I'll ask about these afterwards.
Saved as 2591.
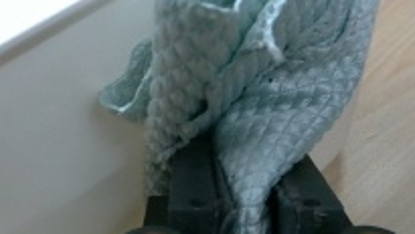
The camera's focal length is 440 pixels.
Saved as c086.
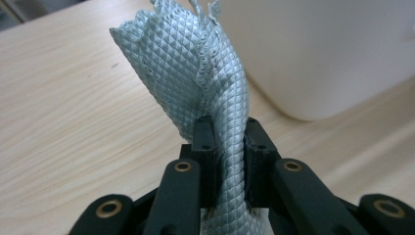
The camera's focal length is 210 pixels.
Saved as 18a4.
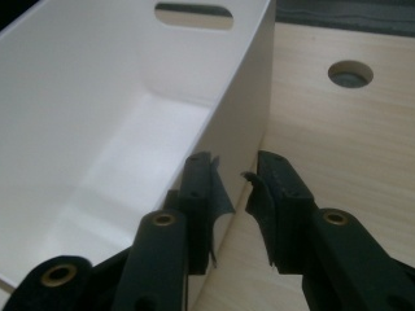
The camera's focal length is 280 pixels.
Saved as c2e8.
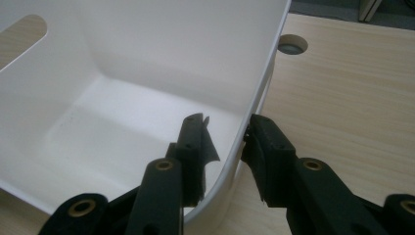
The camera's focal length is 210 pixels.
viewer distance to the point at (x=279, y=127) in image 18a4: 298 millimetres
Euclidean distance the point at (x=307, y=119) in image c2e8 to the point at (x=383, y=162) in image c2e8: 83 millimetres
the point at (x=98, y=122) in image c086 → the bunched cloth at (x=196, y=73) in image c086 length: 163 millimetres
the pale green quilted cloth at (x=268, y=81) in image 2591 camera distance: 91 millimetres
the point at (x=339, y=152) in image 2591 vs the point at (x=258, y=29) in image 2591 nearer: the point at (x=258, y=29) in image 2591
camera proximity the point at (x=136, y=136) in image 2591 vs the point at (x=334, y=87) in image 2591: the point at (x=334, y=87) in image 2591
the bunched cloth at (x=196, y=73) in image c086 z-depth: 96 millimetres
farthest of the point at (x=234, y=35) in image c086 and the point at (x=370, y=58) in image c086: the point at (x=234, y=35) in image c086
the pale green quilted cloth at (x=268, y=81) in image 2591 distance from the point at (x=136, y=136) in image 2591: 47 millimetres
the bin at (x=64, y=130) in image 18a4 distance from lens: 277 millimetres
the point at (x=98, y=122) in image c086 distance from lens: 217 millimetres
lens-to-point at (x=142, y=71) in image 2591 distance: 105 millimetres
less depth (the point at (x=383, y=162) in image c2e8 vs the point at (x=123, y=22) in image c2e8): the point at (x=383, y=162) in image c2e8
